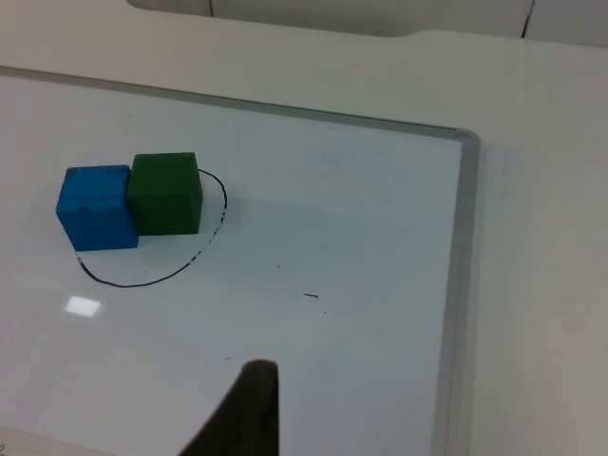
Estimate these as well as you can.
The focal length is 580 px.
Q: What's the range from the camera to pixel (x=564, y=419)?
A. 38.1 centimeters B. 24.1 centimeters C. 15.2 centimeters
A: A.
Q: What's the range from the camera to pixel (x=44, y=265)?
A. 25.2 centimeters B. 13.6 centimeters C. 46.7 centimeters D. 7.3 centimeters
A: C.
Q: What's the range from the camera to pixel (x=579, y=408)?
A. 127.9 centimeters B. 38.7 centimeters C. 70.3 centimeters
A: B.
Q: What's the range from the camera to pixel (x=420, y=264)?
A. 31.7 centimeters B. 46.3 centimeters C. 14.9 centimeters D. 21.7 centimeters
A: B.
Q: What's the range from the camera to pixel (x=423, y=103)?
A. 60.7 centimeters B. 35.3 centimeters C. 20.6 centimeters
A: A.
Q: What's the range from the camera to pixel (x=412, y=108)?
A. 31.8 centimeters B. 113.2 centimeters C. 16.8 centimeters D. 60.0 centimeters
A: D.
